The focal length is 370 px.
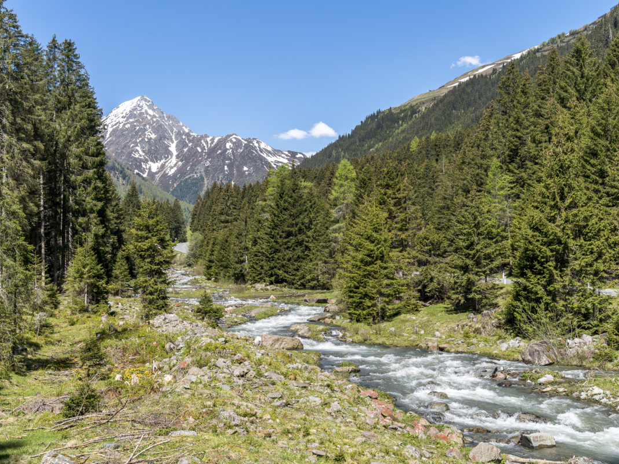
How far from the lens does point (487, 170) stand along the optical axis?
59365 mm

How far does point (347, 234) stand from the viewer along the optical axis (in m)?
50.5

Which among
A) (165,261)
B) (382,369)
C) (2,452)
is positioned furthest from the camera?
(165,261)

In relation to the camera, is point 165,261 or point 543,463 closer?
point 543,463

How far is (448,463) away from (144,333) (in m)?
17.8

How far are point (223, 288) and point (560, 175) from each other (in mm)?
54289

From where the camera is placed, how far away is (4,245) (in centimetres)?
1557

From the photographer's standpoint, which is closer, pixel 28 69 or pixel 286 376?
pixel 286 376

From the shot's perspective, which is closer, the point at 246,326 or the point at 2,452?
the point at 2,452

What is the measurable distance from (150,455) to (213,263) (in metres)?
72.0

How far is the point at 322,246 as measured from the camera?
62275mm

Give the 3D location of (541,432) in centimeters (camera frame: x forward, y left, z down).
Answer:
(1340, -841, 727)

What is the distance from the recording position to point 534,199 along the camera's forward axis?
28003 mm

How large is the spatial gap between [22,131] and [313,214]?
158 feet

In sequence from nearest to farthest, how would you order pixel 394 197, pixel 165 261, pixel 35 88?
pixel 165 261
pixel 35 88
pixel 394 197

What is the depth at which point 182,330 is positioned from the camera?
857 inches

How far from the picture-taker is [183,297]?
50512 mm

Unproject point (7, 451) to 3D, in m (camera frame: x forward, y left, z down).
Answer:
(8.69, 7.06, 5.14)

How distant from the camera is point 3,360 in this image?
14984 mm

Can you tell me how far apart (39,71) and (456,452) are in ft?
149

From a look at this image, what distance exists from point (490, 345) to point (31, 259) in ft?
101

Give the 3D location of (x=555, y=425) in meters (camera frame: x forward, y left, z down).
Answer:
(14.38, -9.57, 7.53)

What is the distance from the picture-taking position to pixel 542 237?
2451 centimetres
